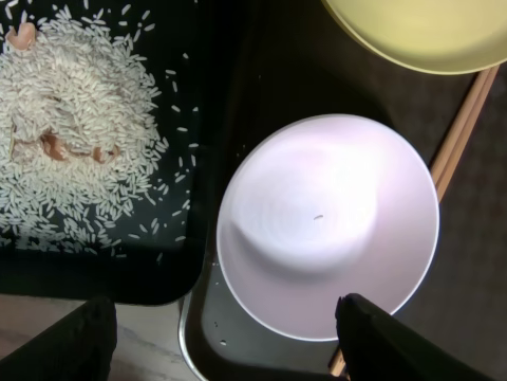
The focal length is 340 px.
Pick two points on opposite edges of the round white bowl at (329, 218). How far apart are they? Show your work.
Real span ≈ 11.9 cm
Edge pixels: (223, 272), (431, 178)
Apparent span = √((431 - 223)² + (272 - 178)²) = 228 px
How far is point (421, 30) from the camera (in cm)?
21.1
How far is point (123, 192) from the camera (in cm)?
20.6
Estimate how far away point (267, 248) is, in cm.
22.0
